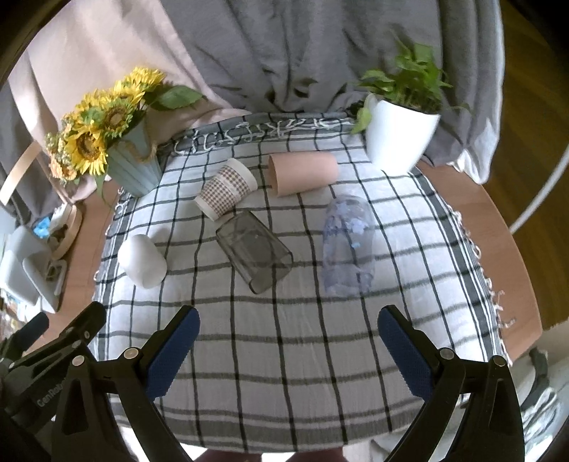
### Is a rightward sweep from the image centre the one that risks meeting the white plant pot @ (398, 133)?
yes

### Ignoring the half of the frame that the white plant pot @ (398, 133) is missing from, which half remains to look at, right or left?
right

